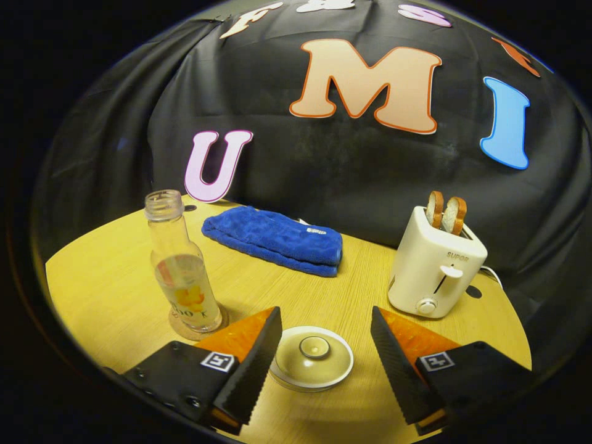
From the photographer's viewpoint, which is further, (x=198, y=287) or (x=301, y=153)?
(x=301, y=153)

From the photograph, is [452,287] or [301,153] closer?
[452,287]

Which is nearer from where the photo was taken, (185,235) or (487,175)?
(185,235)

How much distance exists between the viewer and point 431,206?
0.311 m

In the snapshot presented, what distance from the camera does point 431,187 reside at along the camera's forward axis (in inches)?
16.26

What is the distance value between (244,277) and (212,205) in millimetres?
424

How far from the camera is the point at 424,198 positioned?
1.420ft

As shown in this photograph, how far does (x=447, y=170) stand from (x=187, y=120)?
978 millimetres

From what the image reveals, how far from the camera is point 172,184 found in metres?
0.824

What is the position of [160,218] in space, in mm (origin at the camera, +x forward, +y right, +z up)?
(152, -126, 5)

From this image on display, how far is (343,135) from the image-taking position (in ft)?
1.548

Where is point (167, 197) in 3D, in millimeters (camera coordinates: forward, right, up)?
(160, -125, 27)

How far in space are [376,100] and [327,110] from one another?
13.3 cm

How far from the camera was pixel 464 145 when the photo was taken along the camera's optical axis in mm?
322

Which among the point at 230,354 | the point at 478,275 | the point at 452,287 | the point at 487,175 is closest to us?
the point at 230,354

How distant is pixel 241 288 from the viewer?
326mm

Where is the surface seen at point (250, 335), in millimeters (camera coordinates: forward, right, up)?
(105, -32, -79)

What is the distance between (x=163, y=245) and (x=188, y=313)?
0.318 ft

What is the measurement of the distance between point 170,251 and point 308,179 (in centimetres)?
46.8

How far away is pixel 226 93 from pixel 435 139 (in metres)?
0.686

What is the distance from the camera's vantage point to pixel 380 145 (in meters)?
0.440

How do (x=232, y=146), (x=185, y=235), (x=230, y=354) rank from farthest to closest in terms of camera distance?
1. (x=232, y=146)
2. (x=185, y=235)
3. (x=230, y=354)

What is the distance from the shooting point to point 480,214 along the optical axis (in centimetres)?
34.4
